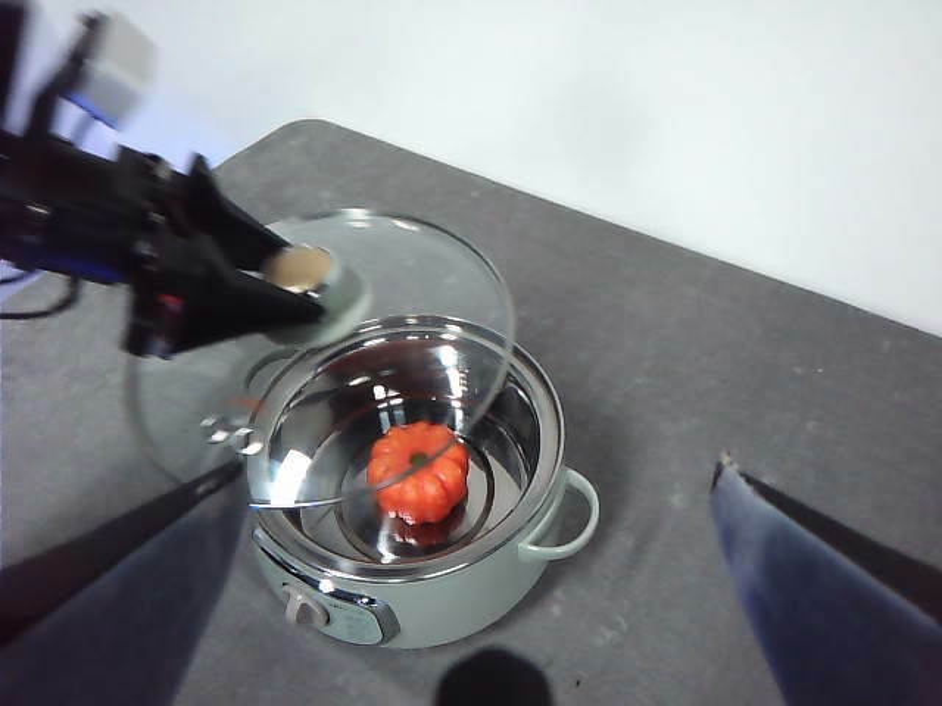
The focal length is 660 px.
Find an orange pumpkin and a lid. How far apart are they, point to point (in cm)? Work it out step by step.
Orange pumpkin: at (423, 496), depth ≈ 51.0 cm
Lid: at (250, 397), depth ≈ 52.2 cm
Difference across the image ≈ 15.6 cm
Depth difference = 52.2 − 51.0 = 1.2 cm
Distance = √(difference across the image² + depth difference²) = √(15.6² + 1.2²) = 15.6 cm
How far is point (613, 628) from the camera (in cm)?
52.6
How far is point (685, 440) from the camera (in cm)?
64.5
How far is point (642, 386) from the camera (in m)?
0.691
